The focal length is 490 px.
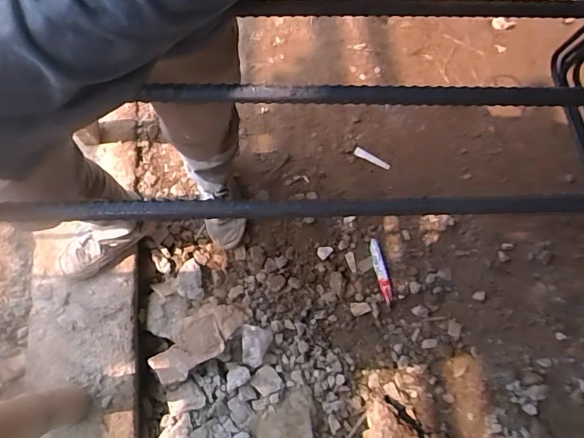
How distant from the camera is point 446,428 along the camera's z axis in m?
1.154

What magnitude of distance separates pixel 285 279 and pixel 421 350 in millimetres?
365

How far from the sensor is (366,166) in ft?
4.287

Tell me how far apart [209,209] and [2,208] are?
129mm

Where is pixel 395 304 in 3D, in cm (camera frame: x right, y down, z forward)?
(24.9, 20.7, 120.1)

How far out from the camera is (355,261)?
4.085 ft

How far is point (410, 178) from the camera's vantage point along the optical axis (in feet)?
4.234

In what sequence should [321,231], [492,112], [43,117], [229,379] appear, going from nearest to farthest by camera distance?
[43,117] → [229,379] → [321,231] → [492,112]

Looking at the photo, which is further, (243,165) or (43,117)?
(243,165)

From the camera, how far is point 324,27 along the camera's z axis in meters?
1.378

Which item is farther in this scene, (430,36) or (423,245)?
(430,36)

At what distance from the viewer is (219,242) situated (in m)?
1.185

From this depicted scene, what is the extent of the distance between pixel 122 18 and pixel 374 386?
108.5cm

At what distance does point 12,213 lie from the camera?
291 millimetres

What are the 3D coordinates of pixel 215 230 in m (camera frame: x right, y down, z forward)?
(-0.187, 0.028, 1.176)

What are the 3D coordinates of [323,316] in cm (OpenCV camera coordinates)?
(7.7, 24.0, 120.9)

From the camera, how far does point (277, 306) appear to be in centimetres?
120.4

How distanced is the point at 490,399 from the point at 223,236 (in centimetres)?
73.0

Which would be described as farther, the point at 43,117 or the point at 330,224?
the point at 330,224

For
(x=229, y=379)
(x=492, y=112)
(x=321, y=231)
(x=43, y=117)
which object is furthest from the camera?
(x=492, y=112)

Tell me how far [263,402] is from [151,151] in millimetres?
679

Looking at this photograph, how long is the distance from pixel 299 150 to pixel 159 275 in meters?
0.491

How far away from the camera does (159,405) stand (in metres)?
1.127
